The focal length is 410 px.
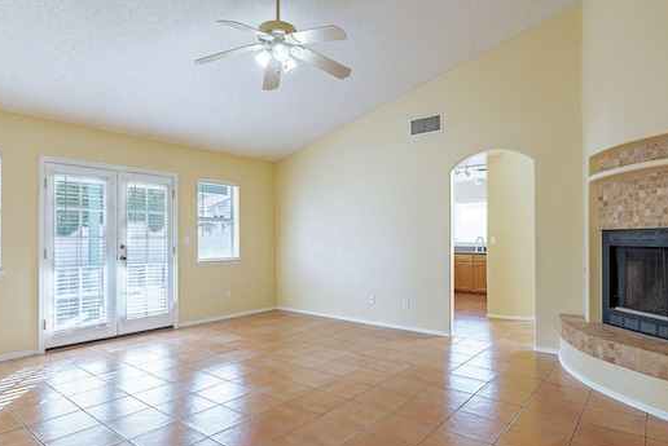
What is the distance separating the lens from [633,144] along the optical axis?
3.30 metres

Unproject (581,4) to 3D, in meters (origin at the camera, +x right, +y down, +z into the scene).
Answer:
(2.42, -2.14, 4.23)

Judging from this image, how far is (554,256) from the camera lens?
173 inches

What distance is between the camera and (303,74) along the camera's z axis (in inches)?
179

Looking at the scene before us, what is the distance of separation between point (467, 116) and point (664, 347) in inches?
118

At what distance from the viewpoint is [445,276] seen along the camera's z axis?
16.8ft

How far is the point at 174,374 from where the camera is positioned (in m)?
3.63

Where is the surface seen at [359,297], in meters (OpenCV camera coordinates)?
(0.36, 1.10, 5.98)

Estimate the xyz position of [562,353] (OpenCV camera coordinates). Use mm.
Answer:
(2187, 1261, 4037)

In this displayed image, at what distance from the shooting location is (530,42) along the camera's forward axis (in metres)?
4.57

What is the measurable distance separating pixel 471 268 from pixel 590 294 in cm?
508

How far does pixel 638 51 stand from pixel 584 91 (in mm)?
1015

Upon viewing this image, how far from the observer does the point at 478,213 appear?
10053 mm

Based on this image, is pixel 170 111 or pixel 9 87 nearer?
pixel 9 87

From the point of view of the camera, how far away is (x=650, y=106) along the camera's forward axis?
3055 mm

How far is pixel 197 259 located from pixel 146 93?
2.46m

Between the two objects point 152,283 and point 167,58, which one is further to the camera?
point 152,283

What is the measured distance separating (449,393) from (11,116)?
5006 millimetres

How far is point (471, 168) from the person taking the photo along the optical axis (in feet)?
28.5

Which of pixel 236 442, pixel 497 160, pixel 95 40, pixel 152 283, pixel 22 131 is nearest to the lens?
pixel 236 442

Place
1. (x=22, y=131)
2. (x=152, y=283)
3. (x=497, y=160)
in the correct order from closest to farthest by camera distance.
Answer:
(x=22, y=131) < (x=152, y=283) < (x=497, y=160)

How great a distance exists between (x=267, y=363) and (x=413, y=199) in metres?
2.78

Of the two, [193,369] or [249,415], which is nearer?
[249,415]
